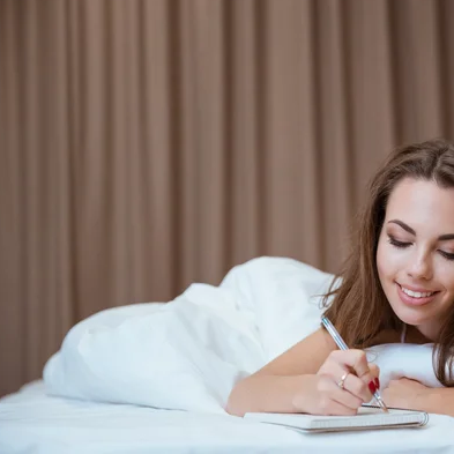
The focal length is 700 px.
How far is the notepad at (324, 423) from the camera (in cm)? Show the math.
Endpoints: (249, 420), (422, 411)
Actual size ≈ 22.0 cm
Apparent size = √((422 - 249)² + (420 - 411)²) = 173 px
Depth = focal length · actual size / apparent size = 700 · 22.0 / 173 = 89.0 cm
